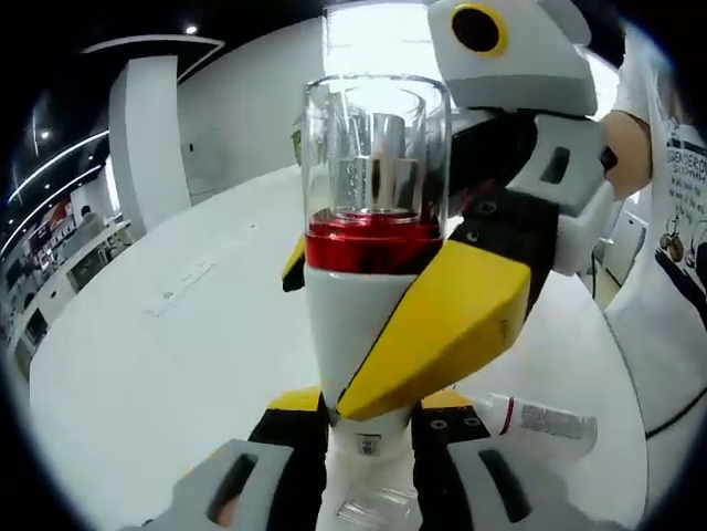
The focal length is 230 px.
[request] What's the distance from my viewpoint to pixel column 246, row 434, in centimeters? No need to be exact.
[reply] Its depth is about 12 cm.
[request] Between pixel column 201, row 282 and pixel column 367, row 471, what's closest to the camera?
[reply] pixel column 367, row 471
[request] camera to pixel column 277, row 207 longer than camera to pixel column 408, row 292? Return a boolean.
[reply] true
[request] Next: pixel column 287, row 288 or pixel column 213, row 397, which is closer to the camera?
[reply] Pixel column 287, row 288 is nearer.
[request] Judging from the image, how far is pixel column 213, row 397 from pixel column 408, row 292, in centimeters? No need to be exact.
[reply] 18 cm
